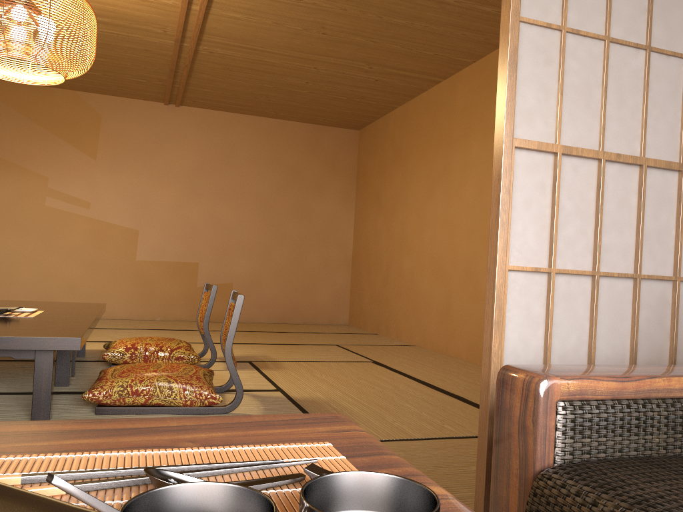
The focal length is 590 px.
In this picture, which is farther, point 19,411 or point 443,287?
point 443,287

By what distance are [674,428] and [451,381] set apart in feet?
9.57

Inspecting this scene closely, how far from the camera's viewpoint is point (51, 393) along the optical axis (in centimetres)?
239

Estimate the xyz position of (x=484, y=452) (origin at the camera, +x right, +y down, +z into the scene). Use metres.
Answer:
(0.33, 0.43, 1.37)

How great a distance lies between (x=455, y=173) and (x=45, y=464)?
16.3ft

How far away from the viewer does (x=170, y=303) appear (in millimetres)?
6848

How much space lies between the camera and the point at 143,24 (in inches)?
180

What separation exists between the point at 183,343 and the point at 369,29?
266cm

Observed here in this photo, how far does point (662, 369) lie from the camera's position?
1.07 meters

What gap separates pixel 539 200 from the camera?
2759mm

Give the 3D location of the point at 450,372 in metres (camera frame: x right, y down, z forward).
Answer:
(0.78, 0.75, 4.22)

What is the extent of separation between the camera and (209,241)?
6986mm

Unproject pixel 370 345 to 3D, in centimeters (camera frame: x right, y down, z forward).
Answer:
(27, 73, 558)

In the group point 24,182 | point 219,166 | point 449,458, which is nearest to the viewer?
point 449,458

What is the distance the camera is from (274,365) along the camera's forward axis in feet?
13.5

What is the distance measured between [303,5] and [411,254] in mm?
2671

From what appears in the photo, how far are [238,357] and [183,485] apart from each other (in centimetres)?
413

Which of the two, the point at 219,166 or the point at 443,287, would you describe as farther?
the point at 219,166

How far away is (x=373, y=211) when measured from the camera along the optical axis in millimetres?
6950

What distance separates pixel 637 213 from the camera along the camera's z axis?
1523mm

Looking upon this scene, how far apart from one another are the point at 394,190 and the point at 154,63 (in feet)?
8.87

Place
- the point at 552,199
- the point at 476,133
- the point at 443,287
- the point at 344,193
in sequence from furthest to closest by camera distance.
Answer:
the point at 344,193 → the point at 443,287 → the point at 476,133 → the point at 552,199

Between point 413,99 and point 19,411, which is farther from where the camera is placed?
point 413,99
